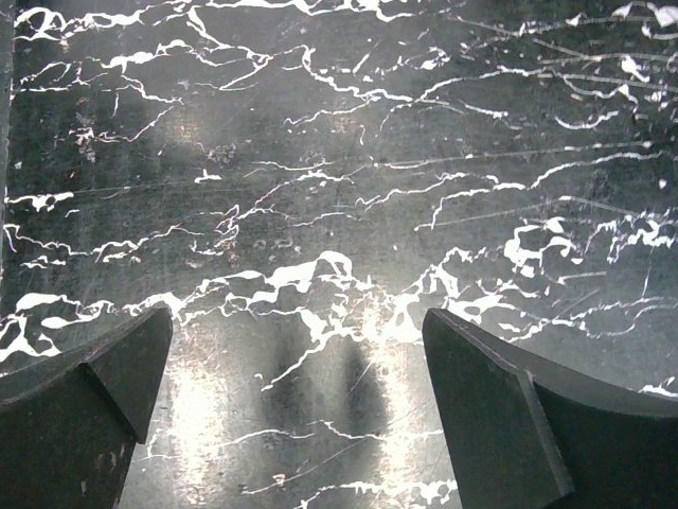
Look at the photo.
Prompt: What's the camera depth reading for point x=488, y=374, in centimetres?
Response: Roughly 10.0 centimetres.

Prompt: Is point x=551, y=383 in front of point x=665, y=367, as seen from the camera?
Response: Yes.

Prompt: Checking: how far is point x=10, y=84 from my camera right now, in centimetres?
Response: Roughly 29.6 centimetres.

